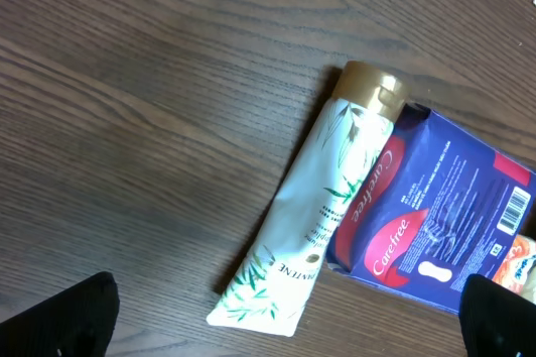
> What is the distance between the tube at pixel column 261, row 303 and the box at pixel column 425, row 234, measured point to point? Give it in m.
about 0.123 m
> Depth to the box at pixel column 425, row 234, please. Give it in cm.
about 21.7 cm
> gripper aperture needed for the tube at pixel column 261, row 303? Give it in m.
about 0.049 m
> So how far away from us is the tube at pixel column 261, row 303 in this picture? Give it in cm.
about 23.4 cm
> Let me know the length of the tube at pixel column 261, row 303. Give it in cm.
about 20.4 cm
